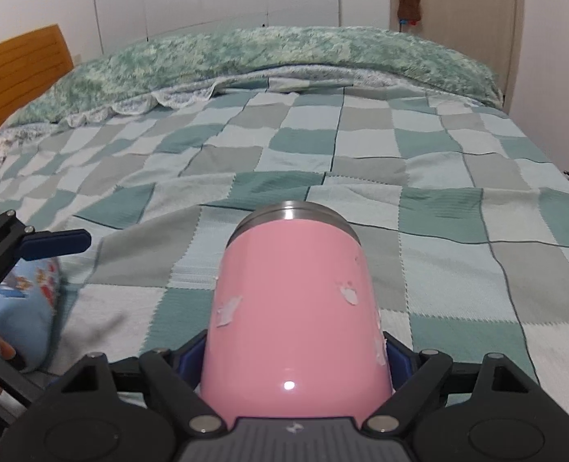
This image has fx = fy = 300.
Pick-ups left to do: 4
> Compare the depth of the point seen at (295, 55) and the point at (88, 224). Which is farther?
point seen at (295, 55)
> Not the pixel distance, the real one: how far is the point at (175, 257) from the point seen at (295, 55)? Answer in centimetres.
63.9
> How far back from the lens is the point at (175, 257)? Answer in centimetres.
27.3
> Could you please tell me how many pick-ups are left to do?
4 pick-ups
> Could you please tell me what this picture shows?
A black gripper is around a pink, rounded container with a metallic end, above a bed with a patchwork cover.
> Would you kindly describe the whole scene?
A bed with a checked patchwork cover fills most of the view, with a green patterned fabric bundled along its far side. In front, black gripper jaws are on either side of a shiny pink container with a metallic end. Part of a blue floral object shows at the left edge, and there is some orange-brown wood in the upper left corner.
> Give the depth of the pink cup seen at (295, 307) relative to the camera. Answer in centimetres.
9.5
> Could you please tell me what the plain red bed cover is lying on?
The bed cover isn't plain red; it is a patchwork of green, grey and pale squares.
